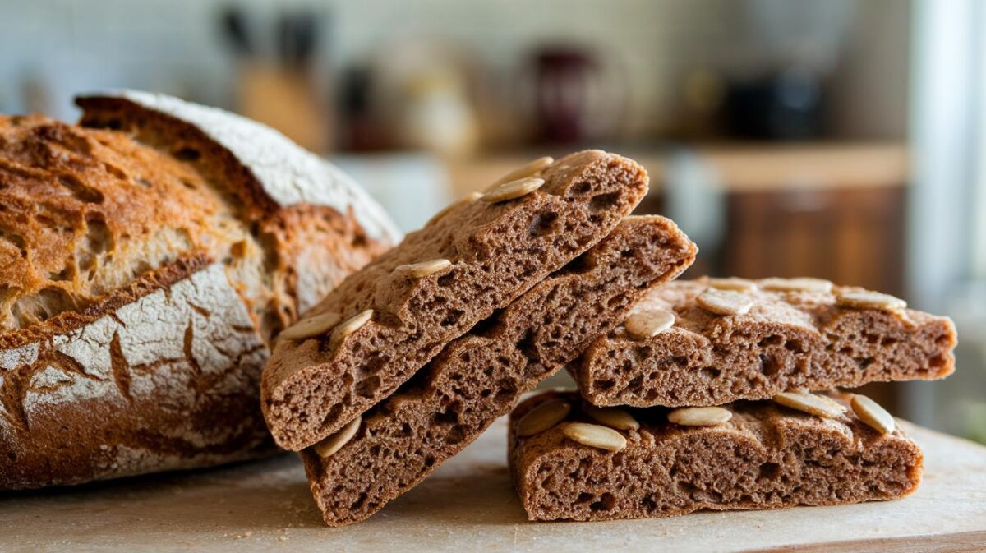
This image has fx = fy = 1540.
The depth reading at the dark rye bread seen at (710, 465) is 38 cm.
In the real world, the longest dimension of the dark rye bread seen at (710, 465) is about 10 cm.
